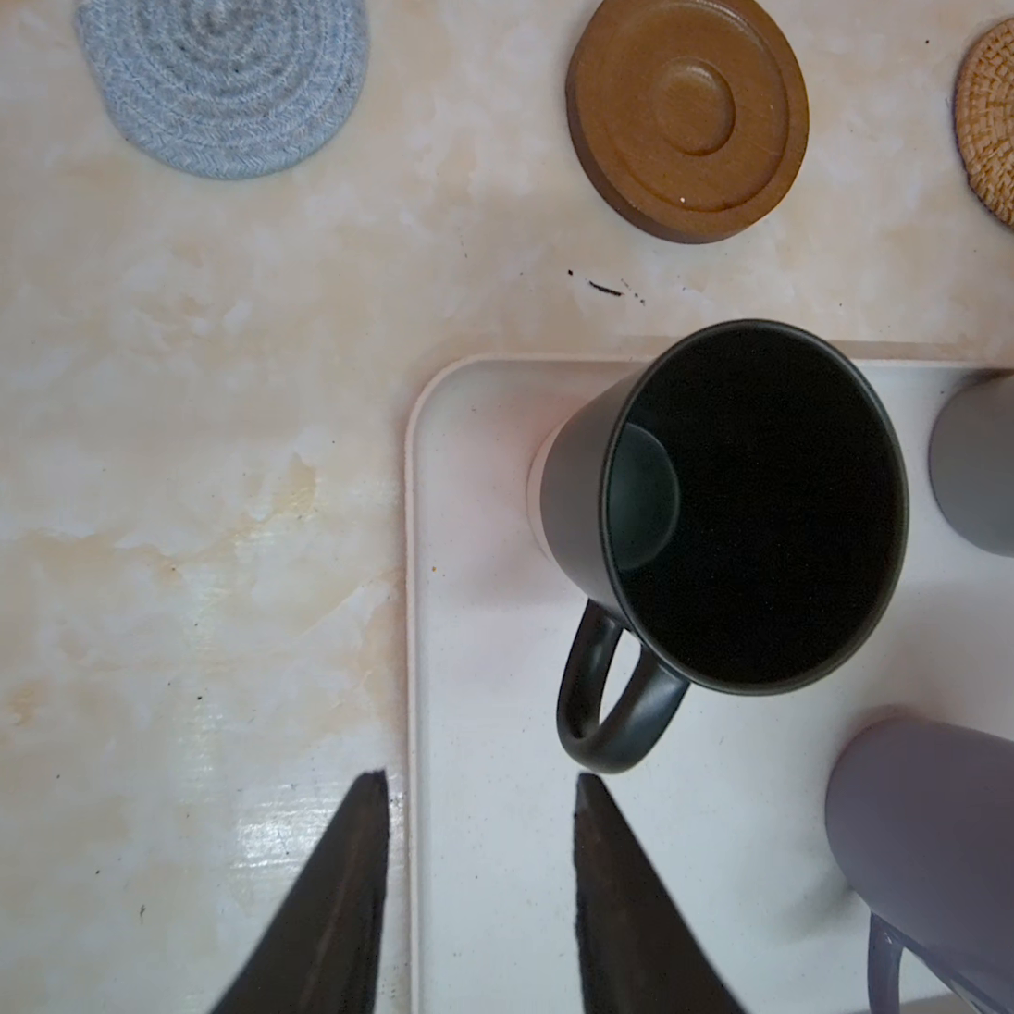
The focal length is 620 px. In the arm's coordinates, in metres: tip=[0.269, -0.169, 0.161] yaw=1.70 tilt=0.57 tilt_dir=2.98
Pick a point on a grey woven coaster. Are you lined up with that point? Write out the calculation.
Grey woven coaster: at (223, 37)
Going straight down, the gripper lands at: (402, 618)
Gap right in the picture ≈ -0.069 m
Gap up in the picture ≈ 0.208 m
Picture right, in the arm's axes = (cos(yaw), sin(yaw)) = (cos(1.70), sin(1.70)) = (-0.129, 0.992)
Picture up, in the arm's axes = (-sin(yaw), cos(yaw)) = (-0.992, -0.129)
Move = gap right · picture right + gap up · picture up = -0.069 · (-0.129, 0.992) + 0.208 · (-0.992, -0.129) = (-0.197, -0.095) m
New position = tip + move = (0.269, -0.169) + (-0.197, -0.095) = (0.072, -0.264) m
Distance to move = √((-0.197)² + (-0.095)²) = 0.219 m
Lined up (within 0.02 m)? 0.219 ≥ 0.02, so no
